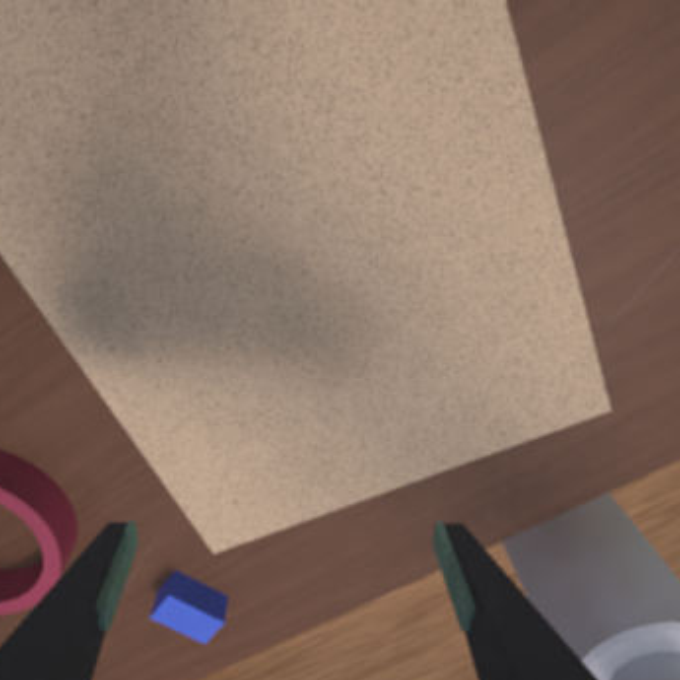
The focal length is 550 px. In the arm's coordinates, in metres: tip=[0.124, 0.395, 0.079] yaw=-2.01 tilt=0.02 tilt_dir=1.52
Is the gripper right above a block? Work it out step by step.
Block: pixel (190, 608)
Spot straight below the gripper: (289, 396)
Gap right in the picture ~ -0.054 m
Gap up in the picture ~ -0.144 m
Picture right, in the arm's axes = (cos(yaw), sin(yaw)) = (cos(-2.01), sin(-2.01)) = (-0.425, -0.905)
Picture up, in the arm's axes = (-sin(yaw), cos(yaw)) = (0.905, -0.425)
Move = gap right * picture right + gap up * picture up = -0.054 * (-0.425, -0.905) + (-0.144) * (0.905, -0.425) = (-0.107, 0.110) m
New position = tip + move = (0.124, 0.395) + (-0.107, 0.110) = (0.017, 0.505) m
Distance to move = sqrt((-0.107)**2 + 0.110**2) = 0.153 m
Lined up (within 0.02 m)? 0.153 >= 0.02, so no
